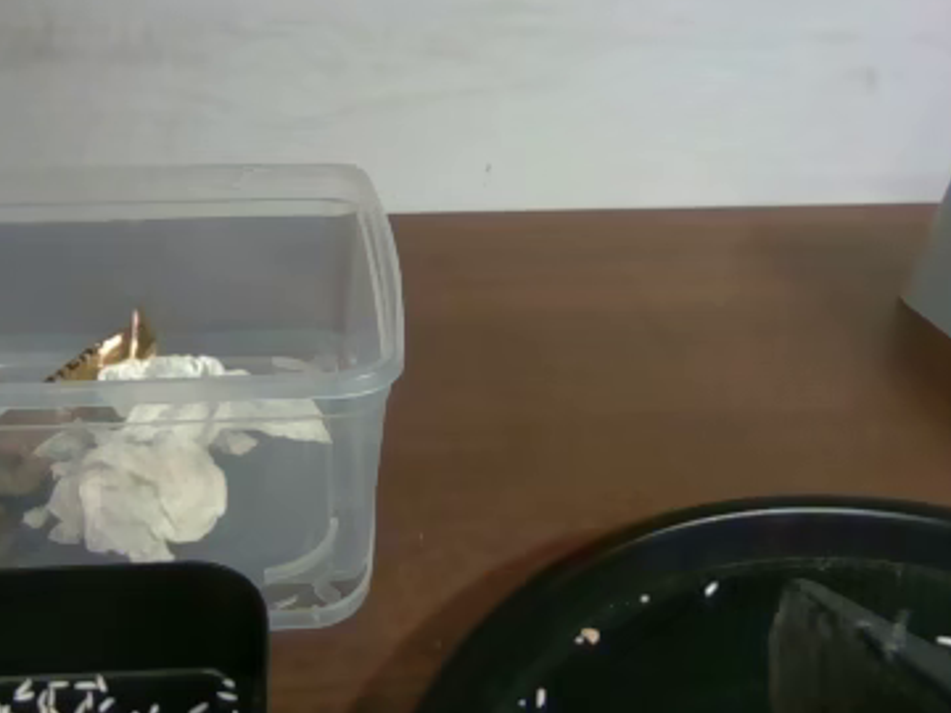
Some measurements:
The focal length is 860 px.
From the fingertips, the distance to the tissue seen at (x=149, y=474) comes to 19.6 cm.
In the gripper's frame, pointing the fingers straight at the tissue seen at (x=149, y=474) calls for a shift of 6.7 cm to the left and 9.3 cm down.
